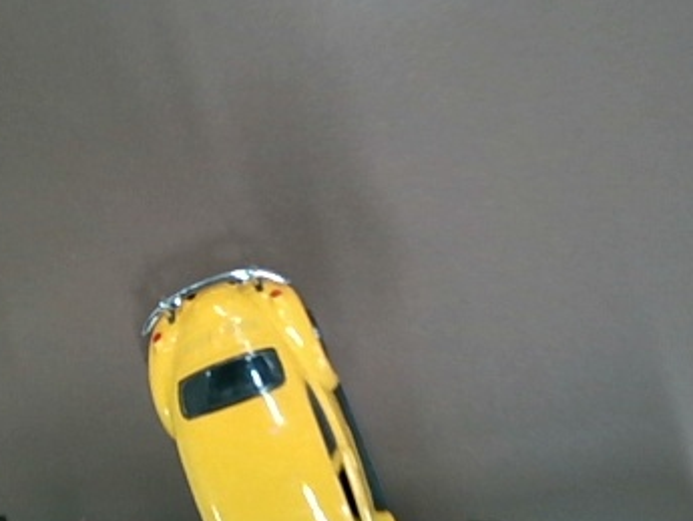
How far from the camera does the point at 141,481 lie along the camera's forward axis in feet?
0.718

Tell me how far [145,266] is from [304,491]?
0.074 m

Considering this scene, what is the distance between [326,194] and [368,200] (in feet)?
0.038

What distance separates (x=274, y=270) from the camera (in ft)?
0.701

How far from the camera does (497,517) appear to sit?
225mm

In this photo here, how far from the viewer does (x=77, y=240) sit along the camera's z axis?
8.25 inches

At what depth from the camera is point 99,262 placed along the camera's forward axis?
21.1cm

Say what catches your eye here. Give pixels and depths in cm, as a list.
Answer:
- yellow beetle car (276,473): 19.0 cm

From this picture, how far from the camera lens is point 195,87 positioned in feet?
0.677

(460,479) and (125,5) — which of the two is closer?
(125,5)

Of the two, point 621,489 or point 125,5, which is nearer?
point 125,5

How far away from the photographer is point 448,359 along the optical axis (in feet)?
0.719

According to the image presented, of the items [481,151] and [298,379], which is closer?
[298,379]

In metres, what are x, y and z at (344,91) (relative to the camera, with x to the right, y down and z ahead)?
(-0.001, -0.045, 0.209)

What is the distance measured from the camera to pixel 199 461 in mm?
190

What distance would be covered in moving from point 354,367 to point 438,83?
0.081m

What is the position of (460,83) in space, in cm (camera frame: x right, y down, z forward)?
(3.0, -4.7, 21.0)

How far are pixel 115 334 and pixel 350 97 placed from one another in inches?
3.62
